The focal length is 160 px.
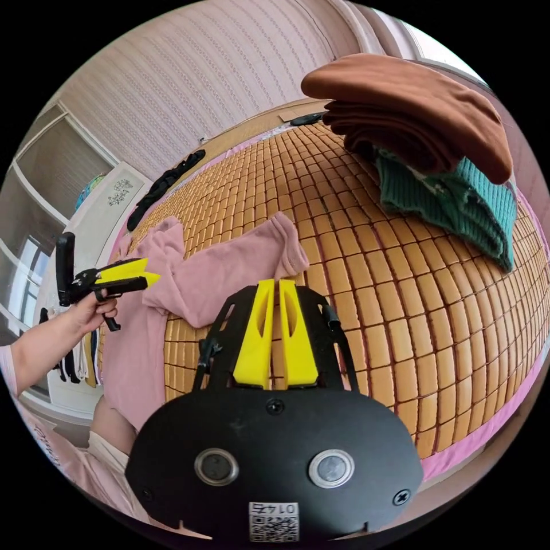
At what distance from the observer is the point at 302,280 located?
0.204 metres

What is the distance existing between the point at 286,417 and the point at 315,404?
1.1cm

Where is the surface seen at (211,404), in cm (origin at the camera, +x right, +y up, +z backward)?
(-2.2, -4.3, -4.3)

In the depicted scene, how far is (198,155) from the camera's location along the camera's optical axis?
763 millimetres

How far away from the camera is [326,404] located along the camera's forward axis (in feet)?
0.140

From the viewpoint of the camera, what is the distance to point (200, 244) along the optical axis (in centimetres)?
34.3

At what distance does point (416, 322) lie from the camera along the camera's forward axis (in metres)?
0.135

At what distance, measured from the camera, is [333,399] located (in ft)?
0.146

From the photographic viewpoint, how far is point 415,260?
6.11 inches

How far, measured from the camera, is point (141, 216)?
814mm

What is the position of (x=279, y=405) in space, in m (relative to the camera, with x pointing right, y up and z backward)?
(0.001, -0.043, -0.045)

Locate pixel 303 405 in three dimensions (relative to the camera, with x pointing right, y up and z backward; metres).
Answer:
(0.009, -0.042, -0.043)

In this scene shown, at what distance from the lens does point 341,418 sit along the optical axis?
3.8 cm
